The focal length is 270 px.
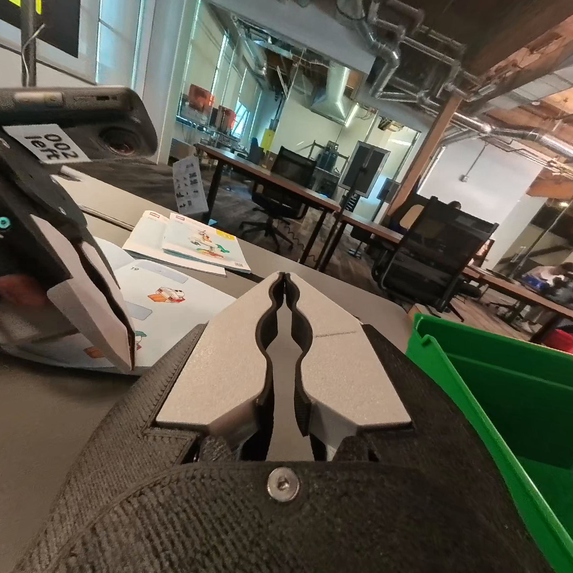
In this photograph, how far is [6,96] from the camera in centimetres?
16.2

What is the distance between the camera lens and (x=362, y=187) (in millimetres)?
1895

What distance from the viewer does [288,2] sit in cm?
399.7

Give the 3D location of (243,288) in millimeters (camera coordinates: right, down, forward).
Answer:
(-58, 4, 361)

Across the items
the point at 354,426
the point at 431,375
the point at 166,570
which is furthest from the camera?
the point at 431,375

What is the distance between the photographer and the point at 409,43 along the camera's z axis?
148.94 inches

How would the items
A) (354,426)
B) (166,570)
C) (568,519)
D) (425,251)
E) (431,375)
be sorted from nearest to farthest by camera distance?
(166,570)
(354,426)
(431,375)
(568,519)
(425,251)

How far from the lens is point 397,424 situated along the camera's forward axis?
0.063 meters

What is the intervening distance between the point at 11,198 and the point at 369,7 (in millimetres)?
4839

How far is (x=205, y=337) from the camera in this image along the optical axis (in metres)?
0.090

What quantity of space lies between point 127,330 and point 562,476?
0.368 metres

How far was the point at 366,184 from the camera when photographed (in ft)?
6.147

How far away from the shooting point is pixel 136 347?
0.638ft

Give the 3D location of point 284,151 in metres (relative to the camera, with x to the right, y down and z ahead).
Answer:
(-0.017, -1.476, 3.032)

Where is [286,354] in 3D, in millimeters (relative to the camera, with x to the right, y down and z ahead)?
(0, 70, 268)

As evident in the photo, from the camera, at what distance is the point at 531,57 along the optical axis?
367.3 centimetres

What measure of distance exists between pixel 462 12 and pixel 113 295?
539.8 cm

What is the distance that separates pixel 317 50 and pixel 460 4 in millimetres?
1813

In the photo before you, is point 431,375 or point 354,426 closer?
point 354,426

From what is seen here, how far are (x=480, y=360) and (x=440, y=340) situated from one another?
0.036 m

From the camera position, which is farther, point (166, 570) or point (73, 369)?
point (73, 369)

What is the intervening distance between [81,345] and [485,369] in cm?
29.6

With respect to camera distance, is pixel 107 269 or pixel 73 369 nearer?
pixel 73 369
